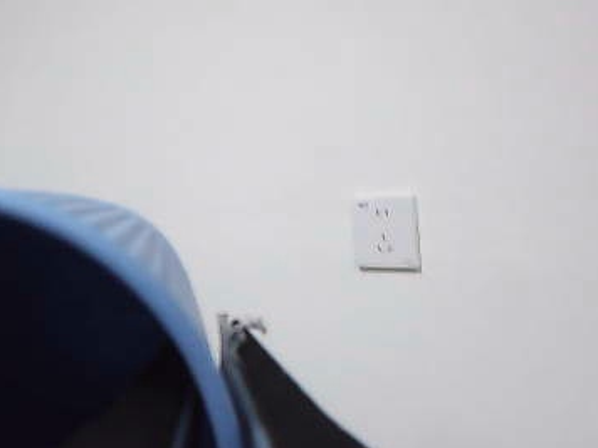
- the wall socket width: 3 inches.
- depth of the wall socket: 36 inches.
